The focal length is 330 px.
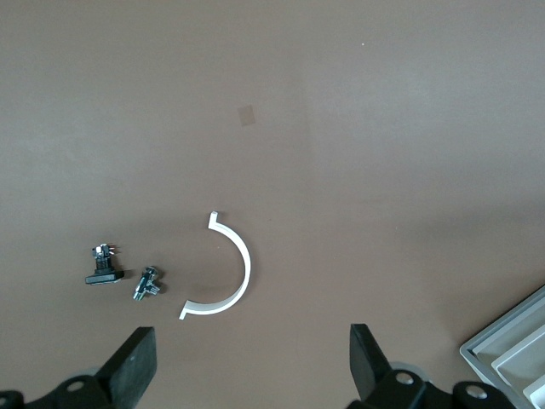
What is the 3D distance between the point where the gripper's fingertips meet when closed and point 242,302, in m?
0.431

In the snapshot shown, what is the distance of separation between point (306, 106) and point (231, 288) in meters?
0.330

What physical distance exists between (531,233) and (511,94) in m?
0.241

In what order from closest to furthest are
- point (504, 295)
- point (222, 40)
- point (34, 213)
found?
1. point (222, 40)
2. point (34, 213)
3. point (504, 295)

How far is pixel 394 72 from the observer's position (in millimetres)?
519

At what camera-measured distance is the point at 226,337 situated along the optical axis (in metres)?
0.591

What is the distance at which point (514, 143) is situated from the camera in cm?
54.3

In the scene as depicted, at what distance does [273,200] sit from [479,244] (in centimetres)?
36.7

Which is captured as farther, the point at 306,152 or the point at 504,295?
the point at 504,295

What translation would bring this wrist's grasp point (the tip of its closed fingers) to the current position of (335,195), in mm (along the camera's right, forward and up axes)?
(112, 387, 83)

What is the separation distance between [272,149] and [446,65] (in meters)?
0.306

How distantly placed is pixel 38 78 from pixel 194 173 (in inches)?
10.96

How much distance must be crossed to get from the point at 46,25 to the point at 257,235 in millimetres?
457

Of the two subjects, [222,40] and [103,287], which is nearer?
[222,40]

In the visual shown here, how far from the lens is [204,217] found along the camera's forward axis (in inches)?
21.75

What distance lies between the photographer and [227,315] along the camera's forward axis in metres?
0.583

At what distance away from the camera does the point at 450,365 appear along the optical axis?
2.004ft

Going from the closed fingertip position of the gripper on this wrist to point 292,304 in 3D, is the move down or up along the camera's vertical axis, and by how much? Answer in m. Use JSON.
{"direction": "down", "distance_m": 0.108}

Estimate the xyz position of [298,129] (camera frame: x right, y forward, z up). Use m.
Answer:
(0.038, 0.532, 0.127)

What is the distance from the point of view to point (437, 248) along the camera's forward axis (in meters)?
0.571

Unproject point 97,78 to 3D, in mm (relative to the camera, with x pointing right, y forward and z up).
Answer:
(-277, 511, 202)

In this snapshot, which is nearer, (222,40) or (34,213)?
(222,40)

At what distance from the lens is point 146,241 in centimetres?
55.7

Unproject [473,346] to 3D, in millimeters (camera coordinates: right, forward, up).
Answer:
(357, 588, -248)

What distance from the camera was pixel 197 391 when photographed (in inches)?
23.93

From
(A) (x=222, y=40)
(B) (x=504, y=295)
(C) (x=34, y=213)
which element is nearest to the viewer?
(A) (x=222, y=40)

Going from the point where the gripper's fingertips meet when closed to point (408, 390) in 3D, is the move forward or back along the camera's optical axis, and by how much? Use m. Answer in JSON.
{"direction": "back", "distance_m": 0.066}
